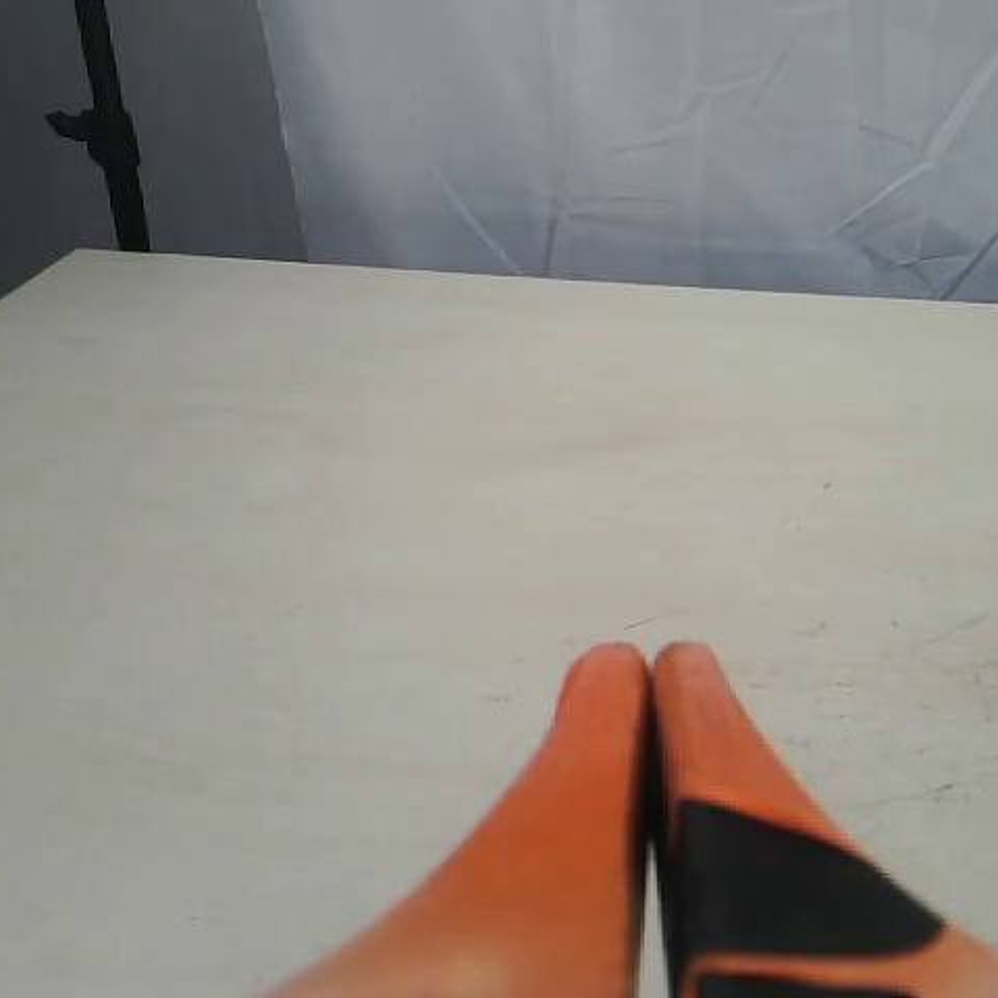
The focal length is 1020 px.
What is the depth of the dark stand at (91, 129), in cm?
70.4
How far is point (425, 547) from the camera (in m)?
0.444
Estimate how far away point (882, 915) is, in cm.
6.7
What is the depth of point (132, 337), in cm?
60.1
